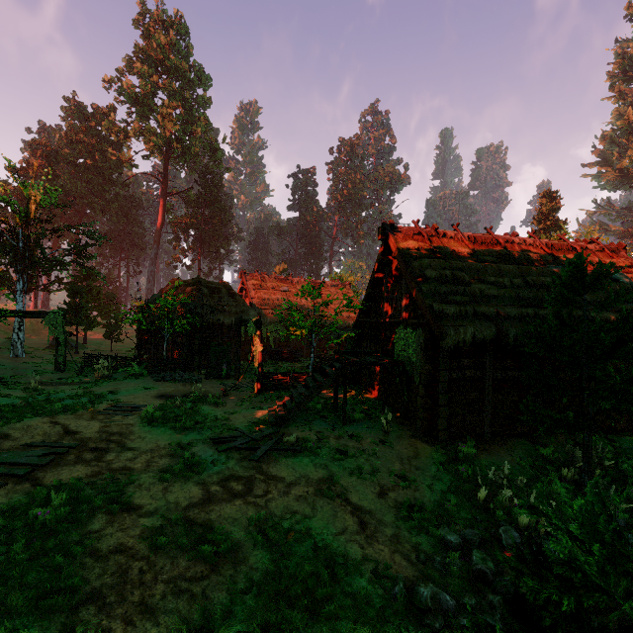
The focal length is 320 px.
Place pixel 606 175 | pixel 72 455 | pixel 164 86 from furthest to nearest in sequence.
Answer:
pixel 606 175
pixel 164 86
pixel 72 455

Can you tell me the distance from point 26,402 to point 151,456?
7.25 meters

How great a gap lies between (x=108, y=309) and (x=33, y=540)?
37132 millimetres

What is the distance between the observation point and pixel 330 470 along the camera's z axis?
8.20m

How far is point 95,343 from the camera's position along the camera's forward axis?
1427 inches

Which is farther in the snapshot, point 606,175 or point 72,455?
point 606,175

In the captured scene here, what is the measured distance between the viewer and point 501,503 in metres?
7.41

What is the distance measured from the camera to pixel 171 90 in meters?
51.1

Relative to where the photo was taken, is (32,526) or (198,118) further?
(198,118)

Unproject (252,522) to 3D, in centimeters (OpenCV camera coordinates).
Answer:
(-121, 391, 600)

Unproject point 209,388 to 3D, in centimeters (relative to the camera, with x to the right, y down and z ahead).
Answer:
(-545, 364, 1606)

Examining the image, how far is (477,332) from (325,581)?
25.8 ft

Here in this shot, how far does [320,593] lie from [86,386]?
1562cm

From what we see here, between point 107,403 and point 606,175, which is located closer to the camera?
point 107,403

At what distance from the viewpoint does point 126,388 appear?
15.2 m

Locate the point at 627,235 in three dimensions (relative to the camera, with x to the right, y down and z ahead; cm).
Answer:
(6100, -1581, 6206)

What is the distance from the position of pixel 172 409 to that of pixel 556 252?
17762 millimetres

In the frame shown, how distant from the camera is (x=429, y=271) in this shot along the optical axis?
38.3 ft

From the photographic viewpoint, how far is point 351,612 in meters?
4.51

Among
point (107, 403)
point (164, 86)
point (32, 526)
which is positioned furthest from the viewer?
point (164, 86)

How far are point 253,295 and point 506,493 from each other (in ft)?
80.8

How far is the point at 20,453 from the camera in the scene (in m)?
8.02

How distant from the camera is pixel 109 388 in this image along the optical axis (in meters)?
15.1
